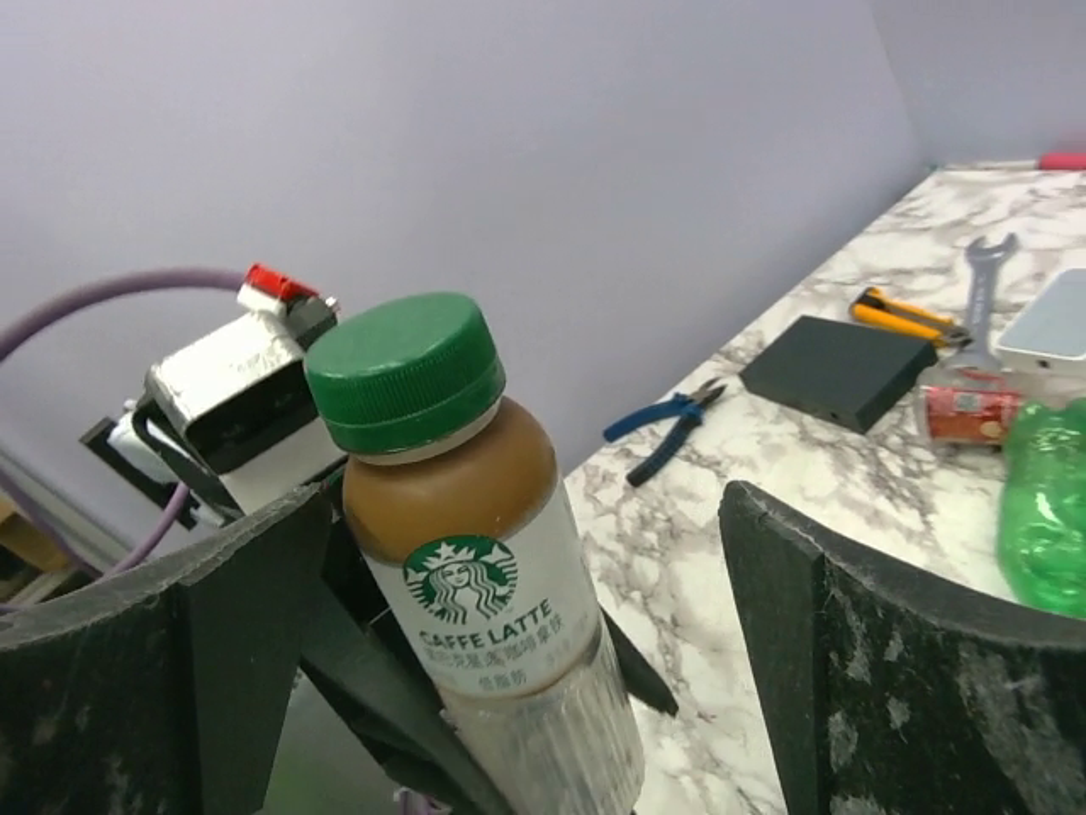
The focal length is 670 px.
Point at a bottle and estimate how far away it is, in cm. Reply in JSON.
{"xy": [459, 513], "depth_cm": 13.8}
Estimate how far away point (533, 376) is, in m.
0.790
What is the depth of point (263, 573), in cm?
11.5
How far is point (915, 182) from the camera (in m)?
0.872
